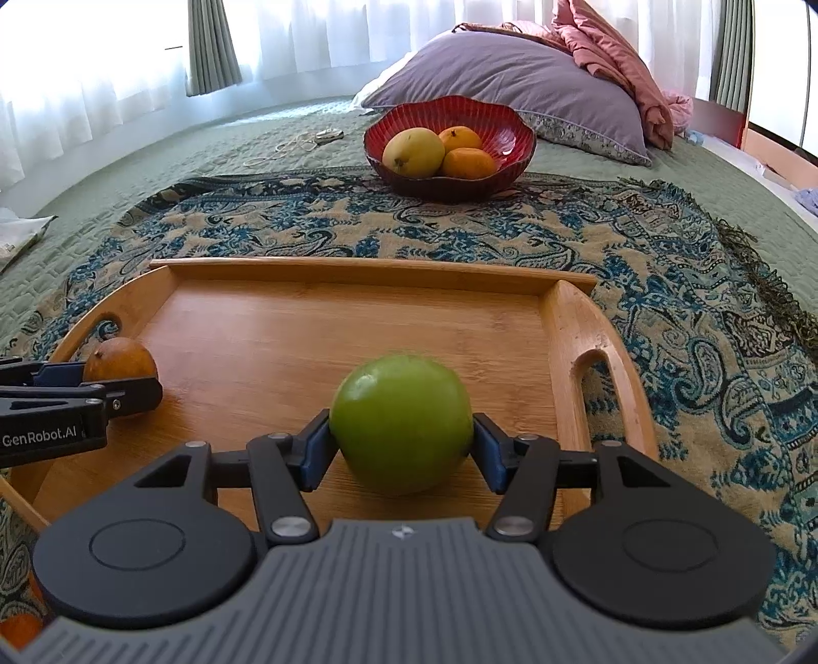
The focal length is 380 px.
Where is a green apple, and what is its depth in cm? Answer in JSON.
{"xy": [402, 421], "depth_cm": 11.0}
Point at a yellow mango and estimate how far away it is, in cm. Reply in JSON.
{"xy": [412, 152], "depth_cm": 39.7}
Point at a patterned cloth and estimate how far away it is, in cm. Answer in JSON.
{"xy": [665, 307], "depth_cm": 23.7}
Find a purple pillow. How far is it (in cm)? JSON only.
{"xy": [516, 76], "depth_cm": 65.9}
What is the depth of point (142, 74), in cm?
94.8
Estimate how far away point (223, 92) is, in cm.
138.0
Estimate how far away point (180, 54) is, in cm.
110.3
